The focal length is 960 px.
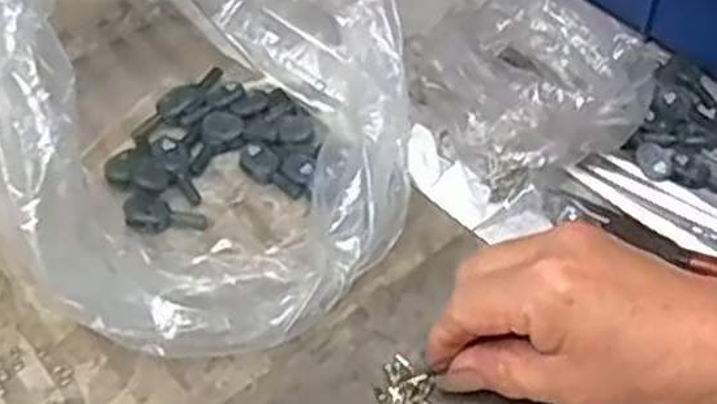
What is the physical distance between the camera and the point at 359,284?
15.93 inches

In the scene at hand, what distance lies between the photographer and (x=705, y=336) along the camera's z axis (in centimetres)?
31.3

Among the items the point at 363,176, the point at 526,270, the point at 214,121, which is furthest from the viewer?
the point at 214,121

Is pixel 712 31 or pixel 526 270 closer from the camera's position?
pixel 526 270

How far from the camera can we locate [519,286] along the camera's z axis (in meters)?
0.321

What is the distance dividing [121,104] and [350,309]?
0.155 meters

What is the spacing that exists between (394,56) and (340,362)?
131 mm

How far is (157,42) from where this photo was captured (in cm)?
49.0

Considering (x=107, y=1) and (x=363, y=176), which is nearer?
(x=363, y=176)

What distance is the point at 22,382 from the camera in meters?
0.375

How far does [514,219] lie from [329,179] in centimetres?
8.8

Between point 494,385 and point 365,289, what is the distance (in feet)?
0.251

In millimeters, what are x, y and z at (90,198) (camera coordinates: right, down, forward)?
(-105, -2, 386)

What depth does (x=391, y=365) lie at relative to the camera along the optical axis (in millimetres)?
379

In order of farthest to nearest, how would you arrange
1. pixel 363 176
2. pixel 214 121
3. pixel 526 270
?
pixel 214 121 > pixel 363 176 > pixel 526 270

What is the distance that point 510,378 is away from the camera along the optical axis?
1.130ft

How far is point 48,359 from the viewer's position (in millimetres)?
381

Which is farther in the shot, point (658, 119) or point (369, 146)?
point (658, 119)

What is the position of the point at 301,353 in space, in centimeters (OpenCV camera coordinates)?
(-2.2, 6.0, 38.5)

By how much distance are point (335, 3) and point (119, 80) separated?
12.0cm

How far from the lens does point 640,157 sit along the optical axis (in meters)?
0.444

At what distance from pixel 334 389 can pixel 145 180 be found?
0.122 meters

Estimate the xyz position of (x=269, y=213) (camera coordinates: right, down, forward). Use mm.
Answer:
(-39, 4, 428)
